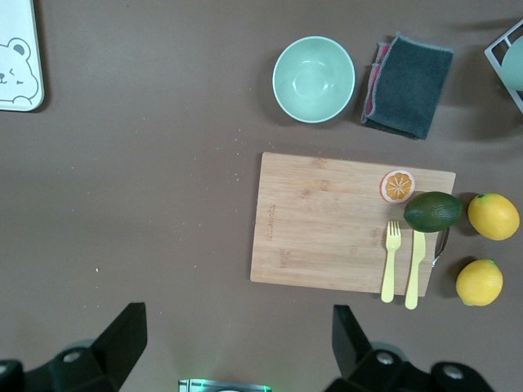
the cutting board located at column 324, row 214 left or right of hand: Right
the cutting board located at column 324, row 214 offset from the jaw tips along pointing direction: 0.39 m
